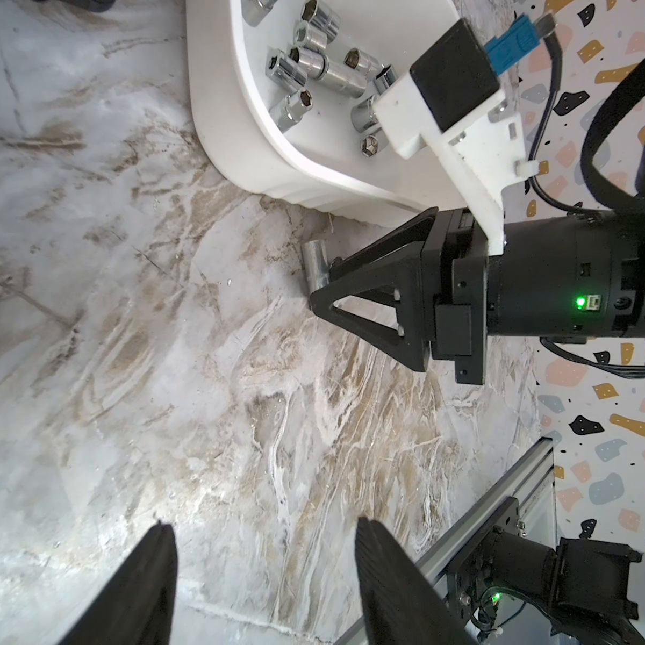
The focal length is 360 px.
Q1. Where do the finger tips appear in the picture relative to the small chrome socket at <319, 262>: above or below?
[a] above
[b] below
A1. b

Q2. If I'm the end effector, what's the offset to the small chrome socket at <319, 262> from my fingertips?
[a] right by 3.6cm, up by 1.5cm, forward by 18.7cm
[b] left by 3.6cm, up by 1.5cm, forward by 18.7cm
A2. a

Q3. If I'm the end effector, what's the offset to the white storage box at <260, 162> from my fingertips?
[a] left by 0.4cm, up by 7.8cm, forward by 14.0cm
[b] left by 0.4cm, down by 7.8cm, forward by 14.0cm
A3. a

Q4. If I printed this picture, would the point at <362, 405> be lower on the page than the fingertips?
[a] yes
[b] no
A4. b

